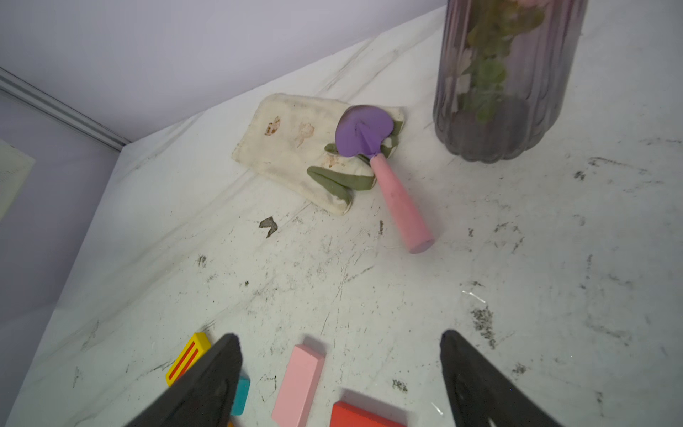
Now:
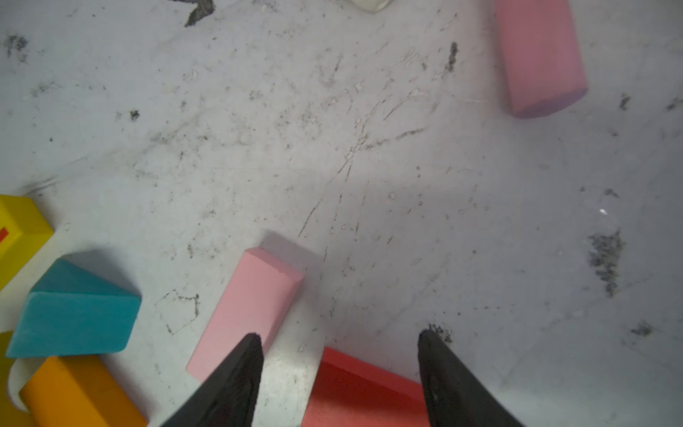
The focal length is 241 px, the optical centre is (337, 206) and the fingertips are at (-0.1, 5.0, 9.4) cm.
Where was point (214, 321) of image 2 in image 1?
[281, 390]
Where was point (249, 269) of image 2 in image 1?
[297, 357]
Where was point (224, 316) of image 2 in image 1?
[286, 386]
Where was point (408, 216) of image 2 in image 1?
[372, 315]
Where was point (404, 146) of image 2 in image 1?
[365, 276]
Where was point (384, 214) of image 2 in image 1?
[360, 315]
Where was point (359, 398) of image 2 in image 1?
out of view
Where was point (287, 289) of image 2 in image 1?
[316, 366]
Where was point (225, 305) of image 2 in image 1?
[287, 377]
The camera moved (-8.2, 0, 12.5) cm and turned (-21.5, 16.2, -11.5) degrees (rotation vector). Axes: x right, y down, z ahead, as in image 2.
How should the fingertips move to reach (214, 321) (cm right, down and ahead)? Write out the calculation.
Match in image 1: (281, 390)
Lens distortion: small, but non-square pixels can throw off triangulation
Depth by eye ≈ 11.5 cm
Right of the camera ≈ -5.9 cm
Down from the camera ≈ 5.2 cm
Offset = (right, down, depth) − fingertips = (-5.9, 5.2, 11.5) − (-0.1, 5.0, 9.4) = (-5.8, 0.2, 2.1) cm
Between the fingers? no
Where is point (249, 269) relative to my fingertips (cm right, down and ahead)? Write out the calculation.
Match in image 1: (297, 357)
Lens distortion: small, but non-square pixels can throw off triangulation
Depth by eye ≈ 11.4 cm
Right of the camera ≈ -4.2 cm
Down from the camera ≈ 2.8 cm
Offset = (right, down, depth) − fingertips = (-4.2, 2.8, 11.4) − (-0.1, 5.0, 9.4) = (-4.1, -2.2, 2.0) cm
Between the fingers? no
